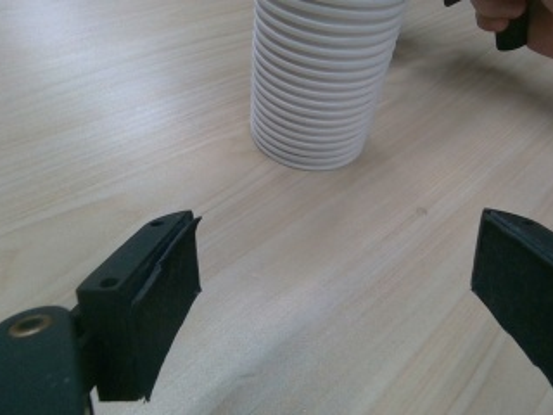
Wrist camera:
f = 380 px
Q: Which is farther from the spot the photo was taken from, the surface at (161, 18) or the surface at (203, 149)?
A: The surface at (161, 18) is farther.
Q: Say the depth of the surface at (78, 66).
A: I'd say 26.6 centimetres.
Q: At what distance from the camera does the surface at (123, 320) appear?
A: Estimated at 6.7 centimetres.
